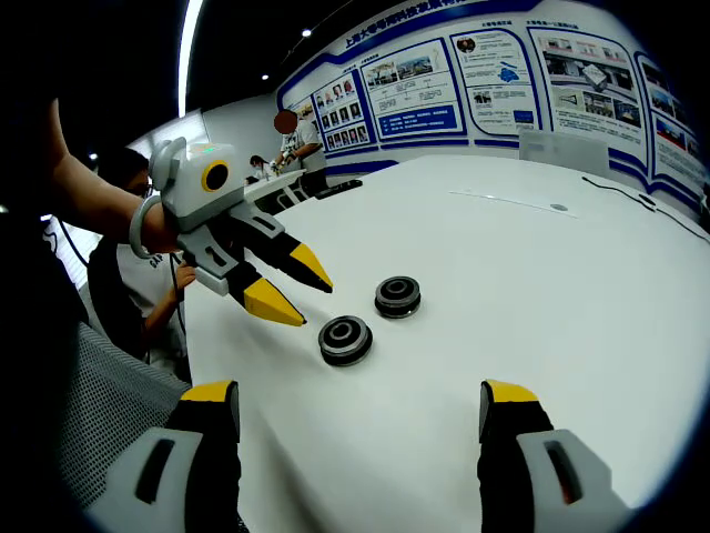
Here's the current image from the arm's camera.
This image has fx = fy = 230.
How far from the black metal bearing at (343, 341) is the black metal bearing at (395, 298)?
6.3 centimeters
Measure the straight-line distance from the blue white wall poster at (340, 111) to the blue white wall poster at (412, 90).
127.3 centimeters
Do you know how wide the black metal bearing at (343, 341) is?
4.3 centimeters
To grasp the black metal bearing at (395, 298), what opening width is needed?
4.1 centimeters
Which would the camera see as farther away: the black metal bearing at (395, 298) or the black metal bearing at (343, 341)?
The black metal bearing at (395, 298)
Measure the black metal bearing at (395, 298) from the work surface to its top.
2.0 centimeters
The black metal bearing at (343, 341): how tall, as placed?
2.1 centimeters
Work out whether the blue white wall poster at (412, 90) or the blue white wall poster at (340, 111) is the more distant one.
The blue white wall poster at (340, 111)
